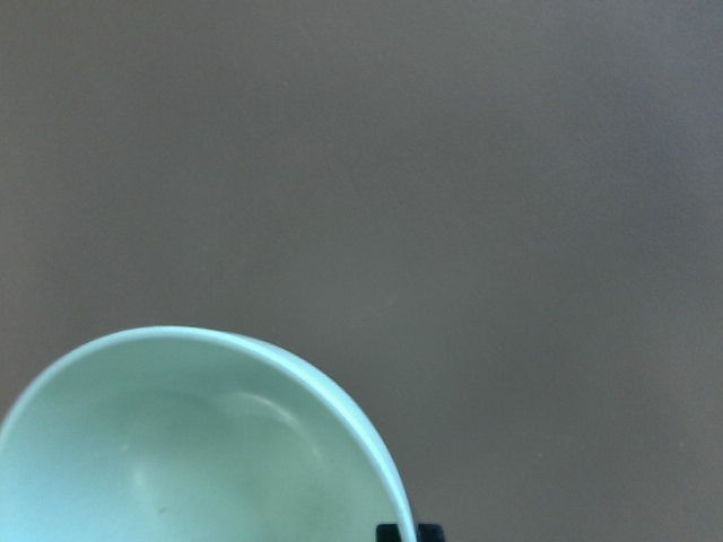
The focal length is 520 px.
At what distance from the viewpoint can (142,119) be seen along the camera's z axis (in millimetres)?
209

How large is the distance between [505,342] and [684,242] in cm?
6.7

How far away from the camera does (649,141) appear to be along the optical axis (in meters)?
0.17

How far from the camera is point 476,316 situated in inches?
7.41

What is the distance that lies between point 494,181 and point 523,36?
0.05 meters

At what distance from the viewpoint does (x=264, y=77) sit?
197 mm

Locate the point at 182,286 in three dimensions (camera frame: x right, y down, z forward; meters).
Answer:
(-0.073, 0.007, 0.212)

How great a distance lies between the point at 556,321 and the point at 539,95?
3.06 inches

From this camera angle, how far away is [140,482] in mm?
185

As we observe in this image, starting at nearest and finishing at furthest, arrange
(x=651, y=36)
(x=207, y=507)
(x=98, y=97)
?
1. (x=651, y=36)
2. (x=207, y=507)
3. (x=98, y=97)

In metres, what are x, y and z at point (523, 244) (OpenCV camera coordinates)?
(0.056, -0.009, 0.182)

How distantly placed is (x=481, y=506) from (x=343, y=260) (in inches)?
4.14

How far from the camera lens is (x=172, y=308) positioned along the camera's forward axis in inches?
8.44

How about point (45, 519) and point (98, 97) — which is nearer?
point (45, 519)

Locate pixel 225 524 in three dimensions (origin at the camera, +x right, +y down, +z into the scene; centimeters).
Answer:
(-5.0, 9.2, 18.8)

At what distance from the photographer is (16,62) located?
22.0 cm

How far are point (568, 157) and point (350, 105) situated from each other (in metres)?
0.08

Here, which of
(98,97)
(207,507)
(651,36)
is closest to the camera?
(651,36)

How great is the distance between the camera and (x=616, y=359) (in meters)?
0.18

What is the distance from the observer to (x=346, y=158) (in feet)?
0.63

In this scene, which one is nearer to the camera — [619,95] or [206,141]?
[619,95]

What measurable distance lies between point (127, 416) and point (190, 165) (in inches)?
3.81
